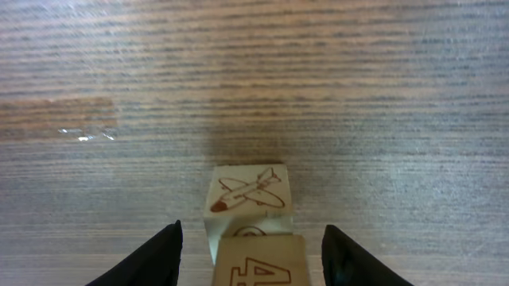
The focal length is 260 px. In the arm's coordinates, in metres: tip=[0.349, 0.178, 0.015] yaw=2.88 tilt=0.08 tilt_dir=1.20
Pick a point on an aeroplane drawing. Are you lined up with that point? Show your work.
Aeroplane drawing: at (244, 191)
Going straight down, the gripper lands at: (252, 190)
Error right in the image ≈ -0.002 m
Error up in the image ≈ 0.016 m
Image right, in the arm's axes = (cos(yaw), sin(yaw)) = (cos(2.88), sin(2.88)) = (-0.966, 0.259)
Image up, in the arm's axes = (-sin(yaw), cos(yaw)) = (-0.259, -0.966)
Move = error right · image right + error up · image up = -0.002 · (-0.966, 0.259) + 0.016 · (-0.259, -0.966) = (-0.002, -0.016) m
New position = tip + move = (0.349, 0.178) + (-0.002, -0.016) = (0.347, 0.162) m
Length of the move = √((-0.002)² + (-0.016)²) = 0.016 m
Lined up (within 0.02 m)? 0.016 < 0.02, so yes
